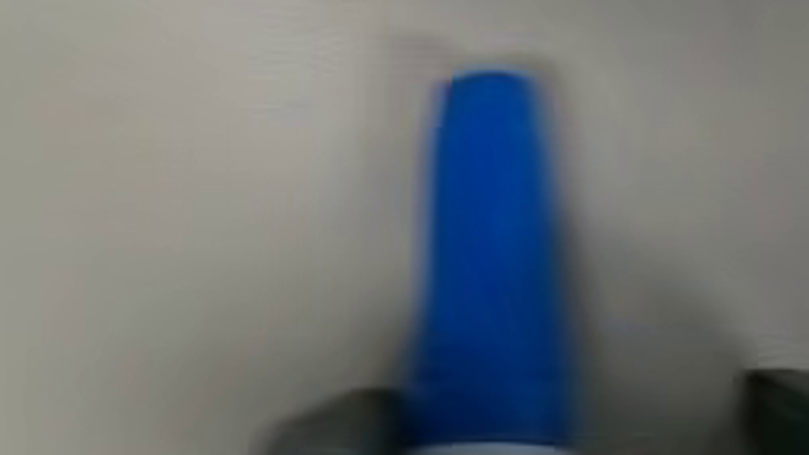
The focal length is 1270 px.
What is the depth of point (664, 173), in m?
0.111
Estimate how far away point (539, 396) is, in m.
0.098
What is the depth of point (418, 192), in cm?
11.2
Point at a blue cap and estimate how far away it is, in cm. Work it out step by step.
Position in the image: (492, 377)
Edges: (428, 257), (555, 257)
Size in pixels = 555 - 428 = 127 px
True size: about 1.0 cm
Distance from the camera = focal length * true size / size in pixels = 1270 * 1.0 / 127 = 10.0 cm
